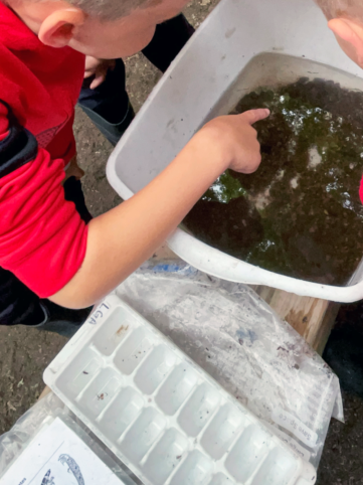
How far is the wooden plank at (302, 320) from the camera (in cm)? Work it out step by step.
Edge pixels: (255, 291), (336, 318)
Actual size ≈ 14.1 cm
Size in pixels = √((336 - 255)² + (318 - 291)²) = 85 px
Focal length ≈ 580 px
Distance = focal length · actual size / size in pixels = 580 · 14.1 / 85 = 96.2 cm
